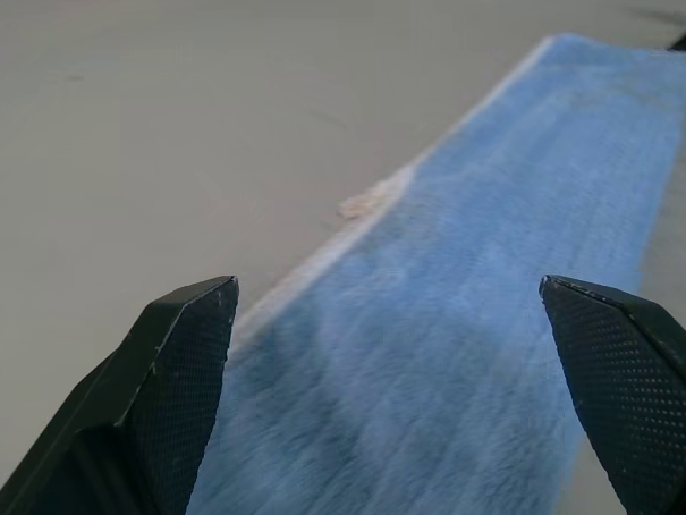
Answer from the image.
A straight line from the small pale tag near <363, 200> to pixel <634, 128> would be 18.2 centimetres long.
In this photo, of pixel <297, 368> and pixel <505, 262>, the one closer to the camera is pixel <297, 368>.
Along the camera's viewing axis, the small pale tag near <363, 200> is 20.9 centimetres out.
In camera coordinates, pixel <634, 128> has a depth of 26.4 centimetres.
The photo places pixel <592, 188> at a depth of 21.9 centimetres.
